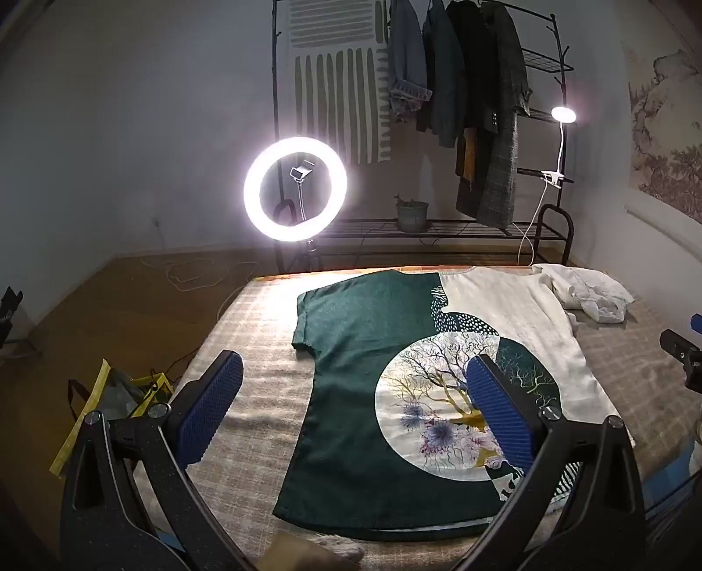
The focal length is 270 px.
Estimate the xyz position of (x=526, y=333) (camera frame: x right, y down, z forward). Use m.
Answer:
(0.326, 0.106, 0.423)

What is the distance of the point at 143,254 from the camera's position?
1799 mm

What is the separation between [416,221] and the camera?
116.2 centimetres

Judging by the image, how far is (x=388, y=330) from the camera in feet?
1.571

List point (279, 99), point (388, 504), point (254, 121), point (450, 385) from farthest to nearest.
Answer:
point (254, 121), point (279, 99), point (450, 385), point (388, 504)

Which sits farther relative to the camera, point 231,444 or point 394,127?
point 394,127

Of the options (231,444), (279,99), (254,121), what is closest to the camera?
(231,444)

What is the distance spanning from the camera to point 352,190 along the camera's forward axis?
1.535 metres

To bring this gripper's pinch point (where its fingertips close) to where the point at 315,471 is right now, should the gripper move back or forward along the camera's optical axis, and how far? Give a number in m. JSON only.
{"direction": "forward", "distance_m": 0.125}

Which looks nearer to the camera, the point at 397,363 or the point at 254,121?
the point at 397,363

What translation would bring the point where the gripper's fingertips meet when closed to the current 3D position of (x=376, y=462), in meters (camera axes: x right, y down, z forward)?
(0.029, 0.184, 0.132)

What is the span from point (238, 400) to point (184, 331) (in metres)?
0.811

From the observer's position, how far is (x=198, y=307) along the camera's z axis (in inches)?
44.56

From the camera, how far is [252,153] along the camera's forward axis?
1.420 m

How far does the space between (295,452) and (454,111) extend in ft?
3.326

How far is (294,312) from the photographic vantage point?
560 millimetres

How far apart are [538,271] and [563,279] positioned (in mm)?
121

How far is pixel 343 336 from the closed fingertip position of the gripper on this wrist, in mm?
353

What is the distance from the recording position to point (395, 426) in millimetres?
306

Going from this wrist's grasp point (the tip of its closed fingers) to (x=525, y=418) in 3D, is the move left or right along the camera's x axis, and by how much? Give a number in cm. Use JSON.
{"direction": "right", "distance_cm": 5.1}

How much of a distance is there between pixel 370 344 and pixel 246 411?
0.764 ft

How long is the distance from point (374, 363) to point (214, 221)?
165.2cm

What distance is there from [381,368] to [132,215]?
2320mm

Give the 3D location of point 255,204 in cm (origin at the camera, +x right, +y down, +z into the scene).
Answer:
(-20.5, -15.3, 53.2)

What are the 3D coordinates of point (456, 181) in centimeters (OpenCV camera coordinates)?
(62.6, -57.2, 146.1)

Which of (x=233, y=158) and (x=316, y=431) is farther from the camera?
(x=233, y=158)

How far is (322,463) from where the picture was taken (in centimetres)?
26.7
